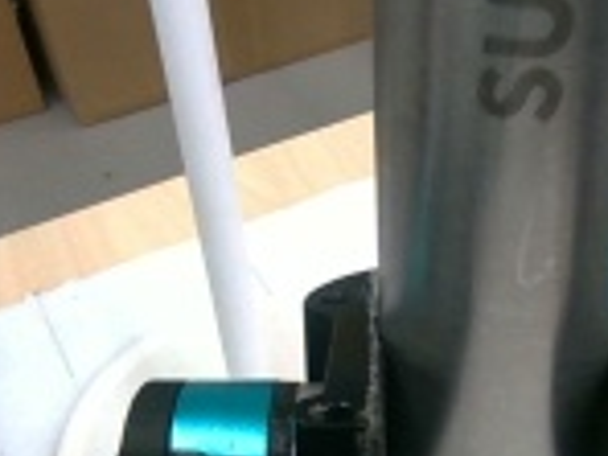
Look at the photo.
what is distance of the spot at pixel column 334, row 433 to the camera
~7.4 centimeters
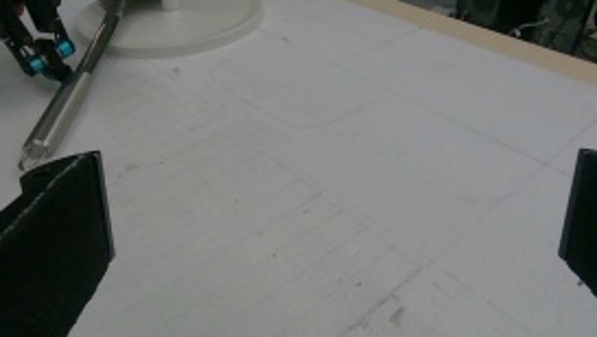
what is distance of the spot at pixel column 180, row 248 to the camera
~26.5 centimeters
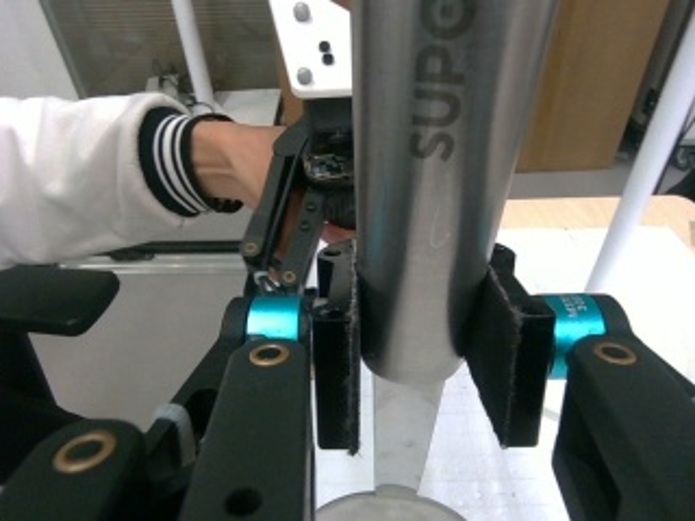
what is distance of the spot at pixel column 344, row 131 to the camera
~21.5 centimeters
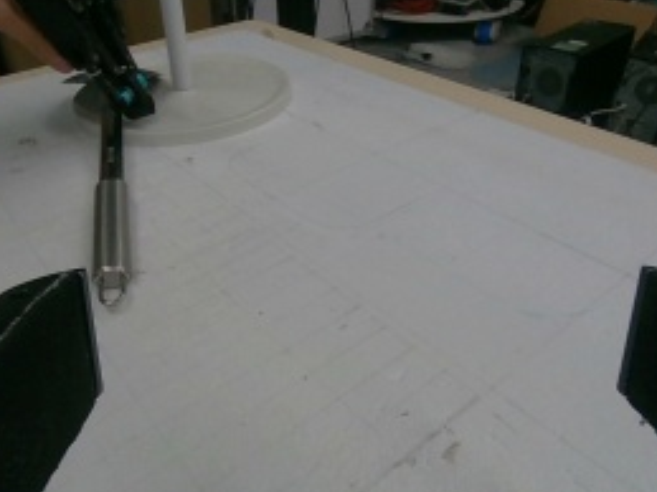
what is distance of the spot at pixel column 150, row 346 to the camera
~26.8 centimeters
